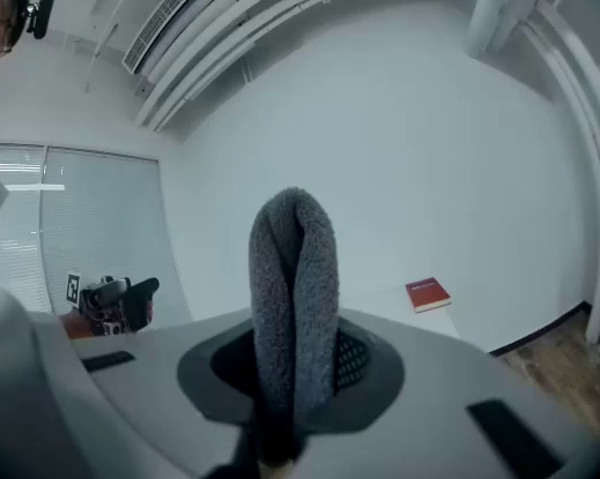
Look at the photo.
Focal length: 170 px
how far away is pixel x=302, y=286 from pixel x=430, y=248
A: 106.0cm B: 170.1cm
A
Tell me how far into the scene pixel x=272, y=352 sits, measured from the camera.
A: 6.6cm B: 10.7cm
A
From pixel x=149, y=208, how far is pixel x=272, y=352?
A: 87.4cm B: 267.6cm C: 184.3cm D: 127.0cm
C
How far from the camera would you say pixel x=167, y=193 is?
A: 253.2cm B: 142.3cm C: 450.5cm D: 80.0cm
B
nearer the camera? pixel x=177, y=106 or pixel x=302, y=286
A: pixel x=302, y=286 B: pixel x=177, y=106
A
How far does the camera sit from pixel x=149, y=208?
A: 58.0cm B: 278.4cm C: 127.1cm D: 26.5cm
C
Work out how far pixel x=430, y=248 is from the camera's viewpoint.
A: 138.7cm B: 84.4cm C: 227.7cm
B
